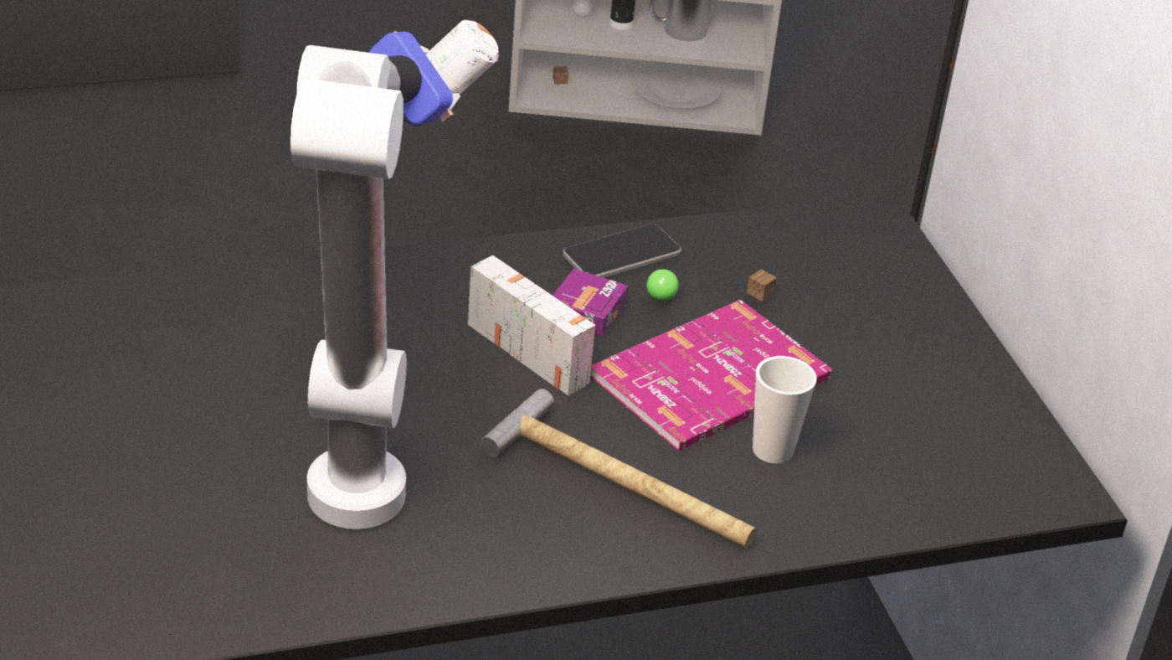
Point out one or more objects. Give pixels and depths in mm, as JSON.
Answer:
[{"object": "box", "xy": [593, 297], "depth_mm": 2528}, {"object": "book", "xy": [700, 373], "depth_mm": 2448}]

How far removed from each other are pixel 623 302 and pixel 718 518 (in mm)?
416

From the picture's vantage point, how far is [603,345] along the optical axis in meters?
2.499

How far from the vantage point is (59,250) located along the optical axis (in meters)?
3.727

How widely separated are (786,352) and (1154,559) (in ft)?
1.624

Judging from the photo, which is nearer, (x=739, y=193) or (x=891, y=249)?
(x=891, y=249)

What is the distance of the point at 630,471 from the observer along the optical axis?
2279mm

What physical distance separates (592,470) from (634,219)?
5.556ft

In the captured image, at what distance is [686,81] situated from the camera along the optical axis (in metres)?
4.345

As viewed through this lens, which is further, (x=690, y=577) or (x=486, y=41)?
(x=486, y=41)

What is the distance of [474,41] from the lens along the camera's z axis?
2.433 m

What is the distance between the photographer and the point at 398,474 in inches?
87.86

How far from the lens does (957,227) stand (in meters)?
2.772

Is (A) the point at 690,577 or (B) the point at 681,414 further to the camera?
(B) the point at 681,414

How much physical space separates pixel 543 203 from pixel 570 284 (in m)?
1.434

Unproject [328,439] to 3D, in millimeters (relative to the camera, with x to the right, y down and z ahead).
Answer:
(-276, 117, 2186)

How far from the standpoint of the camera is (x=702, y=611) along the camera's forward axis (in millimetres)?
3122

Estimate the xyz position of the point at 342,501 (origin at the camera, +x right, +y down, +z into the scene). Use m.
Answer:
(-0.261, 0.184, 2.191)
